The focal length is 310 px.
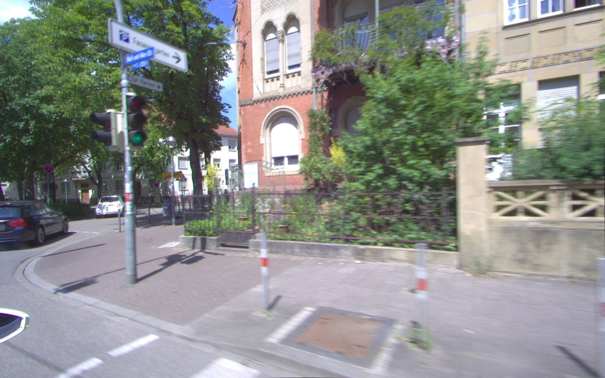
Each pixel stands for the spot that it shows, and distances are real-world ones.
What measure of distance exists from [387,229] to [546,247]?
8.93 feet

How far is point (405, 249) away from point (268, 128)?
9.53 m

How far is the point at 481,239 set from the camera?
488cm

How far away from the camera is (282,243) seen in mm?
6577

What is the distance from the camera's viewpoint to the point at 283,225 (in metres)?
7.63

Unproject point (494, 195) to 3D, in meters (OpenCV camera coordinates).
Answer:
(3.01, 0.01, 4.86)

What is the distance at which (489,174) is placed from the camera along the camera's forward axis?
192 inches

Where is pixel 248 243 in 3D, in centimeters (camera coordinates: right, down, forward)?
(-127, 108, 718)

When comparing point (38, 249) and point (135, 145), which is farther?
point (38, 249)

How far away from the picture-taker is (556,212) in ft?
14.8

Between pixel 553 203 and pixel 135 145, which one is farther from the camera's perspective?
pixel 135 145

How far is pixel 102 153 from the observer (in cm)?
2681

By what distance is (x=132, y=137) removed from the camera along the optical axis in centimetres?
505

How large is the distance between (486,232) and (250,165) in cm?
862

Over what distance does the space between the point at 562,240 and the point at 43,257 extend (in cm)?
1114

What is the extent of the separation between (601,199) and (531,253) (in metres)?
1.12

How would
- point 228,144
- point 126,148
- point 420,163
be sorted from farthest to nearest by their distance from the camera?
point 228,144 > point 420,163 > point 126,148

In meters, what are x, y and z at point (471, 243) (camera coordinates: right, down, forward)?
(2.68, 0.75, 4.93)

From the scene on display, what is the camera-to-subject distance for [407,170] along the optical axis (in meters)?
5.68

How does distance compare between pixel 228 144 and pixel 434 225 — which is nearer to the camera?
pixel 434 225

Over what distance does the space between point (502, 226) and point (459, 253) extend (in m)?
0.75

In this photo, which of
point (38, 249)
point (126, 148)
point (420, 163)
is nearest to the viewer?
point (126, 148)

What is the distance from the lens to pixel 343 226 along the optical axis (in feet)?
20.8
